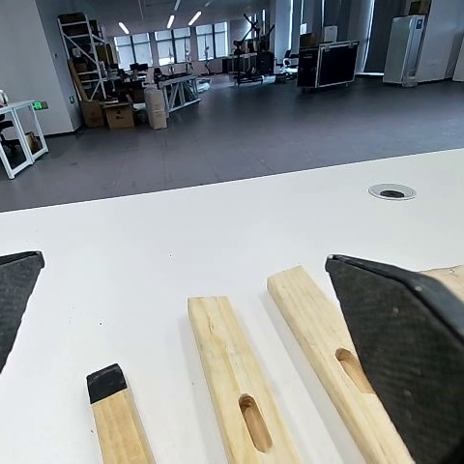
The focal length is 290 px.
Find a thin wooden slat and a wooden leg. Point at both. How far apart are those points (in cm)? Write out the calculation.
Thin wooden slat: at (254, 432), depth ~ 17.0 cm
Wooden leg: at (124, 442), depth ~ 17.4 cm
Difference across the image ~ 7.7 cm
Depth difference = 17.4 - 17.0 = 0.4 cm
Distance = sqrt(difference across the image**2 + depth difference**2) = sqrt(7.7**2 + 0.4**2) = 7.7 cm
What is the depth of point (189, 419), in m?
0.192
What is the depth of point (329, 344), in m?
0.202
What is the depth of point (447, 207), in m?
0.378
